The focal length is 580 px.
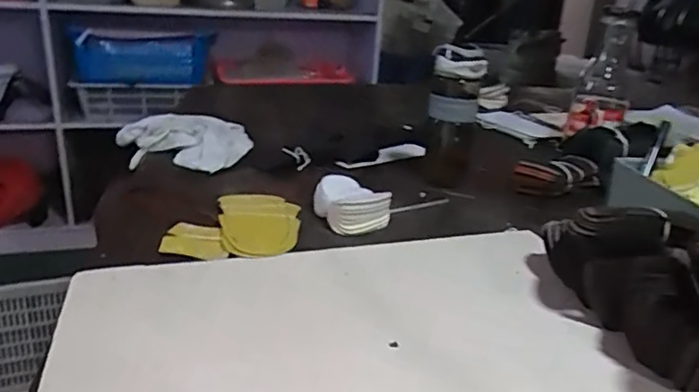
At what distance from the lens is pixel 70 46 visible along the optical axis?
2.040m

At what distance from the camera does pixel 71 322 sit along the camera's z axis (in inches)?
22.61

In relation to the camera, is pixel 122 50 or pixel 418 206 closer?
pixel 418 206

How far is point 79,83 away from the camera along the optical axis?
6.857ft

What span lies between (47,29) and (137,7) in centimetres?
32.4

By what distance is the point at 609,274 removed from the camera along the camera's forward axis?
0.589 m

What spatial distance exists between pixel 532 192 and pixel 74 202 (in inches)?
73.83

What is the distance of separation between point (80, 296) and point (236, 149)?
493mm

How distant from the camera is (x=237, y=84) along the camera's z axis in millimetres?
1906

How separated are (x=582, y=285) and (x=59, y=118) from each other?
2035mm

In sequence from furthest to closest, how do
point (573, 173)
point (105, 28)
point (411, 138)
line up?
point (105, 28) > point (411, 138) > point (573, 173)

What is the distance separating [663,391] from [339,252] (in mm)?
367

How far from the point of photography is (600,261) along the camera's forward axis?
23.31 inches

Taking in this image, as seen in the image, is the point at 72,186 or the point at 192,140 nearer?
the point at 192,140

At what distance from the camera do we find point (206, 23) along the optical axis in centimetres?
213.8

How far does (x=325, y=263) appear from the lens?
0.684 metres

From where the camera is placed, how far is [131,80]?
2156 millimetres

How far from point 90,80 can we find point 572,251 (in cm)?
199.8

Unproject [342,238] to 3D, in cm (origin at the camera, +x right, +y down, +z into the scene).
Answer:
(-0.9, 5.6, 76.3)

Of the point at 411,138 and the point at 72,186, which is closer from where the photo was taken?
the point at 411,138

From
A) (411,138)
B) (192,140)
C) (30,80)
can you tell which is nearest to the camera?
(192,140)

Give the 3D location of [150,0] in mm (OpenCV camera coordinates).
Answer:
(-718, -705, 2074)

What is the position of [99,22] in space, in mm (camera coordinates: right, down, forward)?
(-892, -617, 2050)
